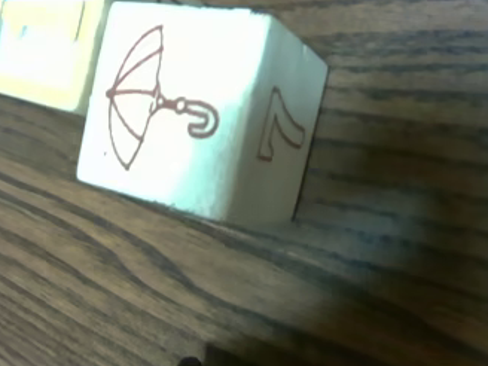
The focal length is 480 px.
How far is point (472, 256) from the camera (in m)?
0.080
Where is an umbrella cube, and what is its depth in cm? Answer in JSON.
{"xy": [209, 76], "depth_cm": 7.0}
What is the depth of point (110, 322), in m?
0.116
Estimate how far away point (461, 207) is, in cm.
8.1
